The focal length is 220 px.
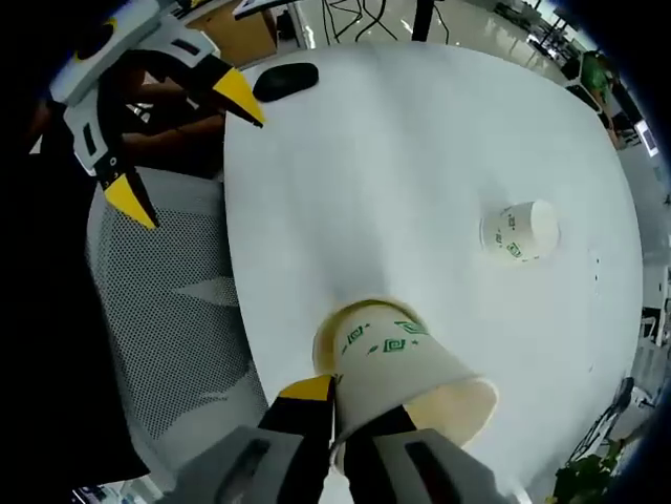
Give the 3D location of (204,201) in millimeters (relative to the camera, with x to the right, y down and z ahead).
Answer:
(-173, -89, 240)

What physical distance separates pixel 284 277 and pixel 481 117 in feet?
1.22

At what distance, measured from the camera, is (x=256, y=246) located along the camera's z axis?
247 millimetres

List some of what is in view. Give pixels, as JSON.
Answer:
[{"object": "cup", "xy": [404, 368]}]

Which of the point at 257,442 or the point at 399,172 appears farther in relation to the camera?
the point at 399,172

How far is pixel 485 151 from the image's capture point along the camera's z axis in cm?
22.3

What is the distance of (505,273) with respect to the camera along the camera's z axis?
0.22m

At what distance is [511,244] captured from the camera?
0.18 meters

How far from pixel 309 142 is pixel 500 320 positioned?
0.33 metres

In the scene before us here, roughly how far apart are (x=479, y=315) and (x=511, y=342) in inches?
3.02

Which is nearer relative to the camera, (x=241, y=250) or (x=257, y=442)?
(x=257, y=442)

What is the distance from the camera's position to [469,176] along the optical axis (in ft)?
0.74

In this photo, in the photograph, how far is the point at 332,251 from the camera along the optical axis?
24.0 cm

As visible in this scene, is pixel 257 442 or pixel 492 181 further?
pixel 492 181

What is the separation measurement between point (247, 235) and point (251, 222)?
0.02m

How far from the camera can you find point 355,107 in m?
0.24

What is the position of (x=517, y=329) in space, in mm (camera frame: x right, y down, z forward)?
(245, 81, 218)

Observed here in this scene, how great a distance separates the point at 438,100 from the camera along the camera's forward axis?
22.9 centimetres
